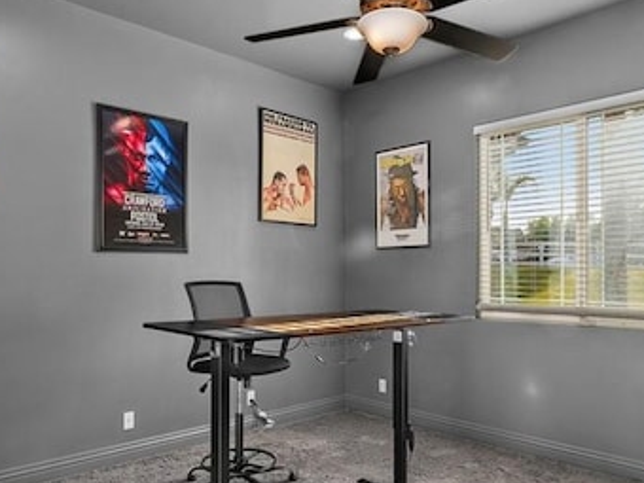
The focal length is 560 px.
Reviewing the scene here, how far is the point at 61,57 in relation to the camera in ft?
10.9

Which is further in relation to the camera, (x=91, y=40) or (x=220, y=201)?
(x=220, y=201)

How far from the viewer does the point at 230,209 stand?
13.8ft

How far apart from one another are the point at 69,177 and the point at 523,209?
9.75ft

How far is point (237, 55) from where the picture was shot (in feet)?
13.9

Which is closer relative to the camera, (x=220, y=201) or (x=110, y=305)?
(x=110, y=305)

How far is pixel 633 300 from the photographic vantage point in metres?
3.37

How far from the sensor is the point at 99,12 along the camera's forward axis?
350 cm

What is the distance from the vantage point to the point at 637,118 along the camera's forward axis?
11.1ft

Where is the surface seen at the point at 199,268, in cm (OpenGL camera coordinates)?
(-88, -19, -400)

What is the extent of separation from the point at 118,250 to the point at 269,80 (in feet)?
6.18

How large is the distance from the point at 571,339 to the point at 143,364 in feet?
9.09

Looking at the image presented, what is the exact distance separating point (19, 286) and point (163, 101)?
1.54m

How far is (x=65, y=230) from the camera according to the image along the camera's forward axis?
131 inches

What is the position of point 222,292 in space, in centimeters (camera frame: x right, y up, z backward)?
(-61, -32, -342)

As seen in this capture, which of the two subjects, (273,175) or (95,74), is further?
(273,175)

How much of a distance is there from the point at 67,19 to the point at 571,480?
4032 mm

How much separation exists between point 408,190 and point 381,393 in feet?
5.57

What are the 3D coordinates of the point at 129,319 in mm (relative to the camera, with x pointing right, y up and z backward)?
(-1251, -505, -3598)

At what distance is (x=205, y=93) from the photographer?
4.07 metres

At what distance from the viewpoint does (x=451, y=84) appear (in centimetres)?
429
